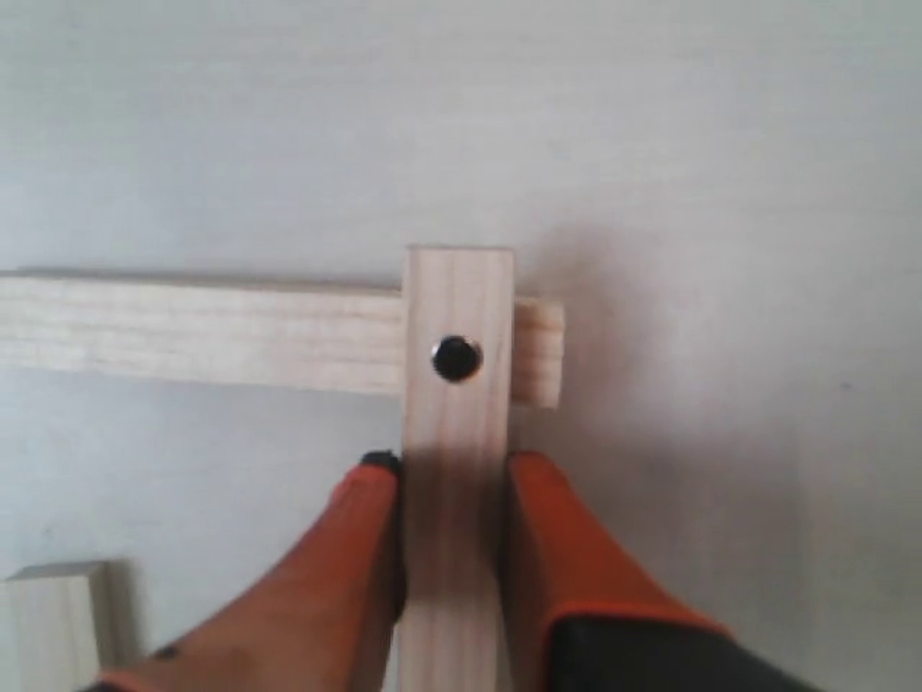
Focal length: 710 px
### Determine the axial distance between the fingertips and the plain wooden stick at [190, 332].
1.4 cm

### The gripper needs to line up with the plain wooden stick at [190, 332]; what side-to-side move does that take?
a) 4.6 cm left
b) 4.6 cm right
a

